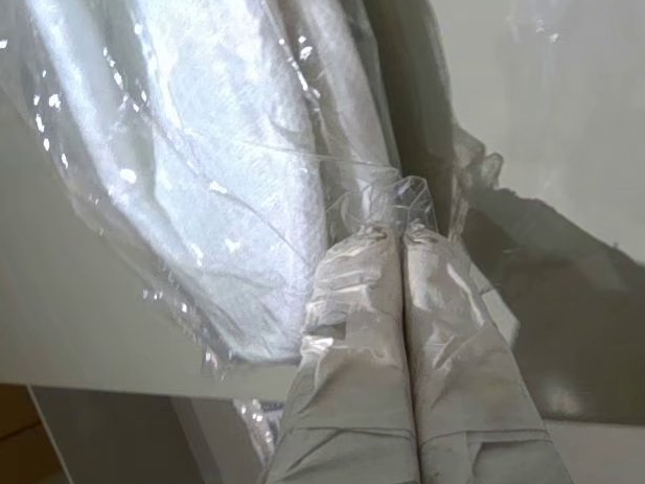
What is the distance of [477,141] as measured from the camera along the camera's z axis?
35.8cm

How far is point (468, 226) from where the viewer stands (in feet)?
1.254

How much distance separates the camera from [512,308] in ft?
1.242

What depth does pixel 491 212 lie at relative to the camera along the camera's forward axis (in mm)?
366

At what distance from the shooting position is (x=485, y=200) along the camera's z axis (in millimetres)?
367

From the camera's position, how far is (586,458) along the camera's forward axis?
1.225 ft
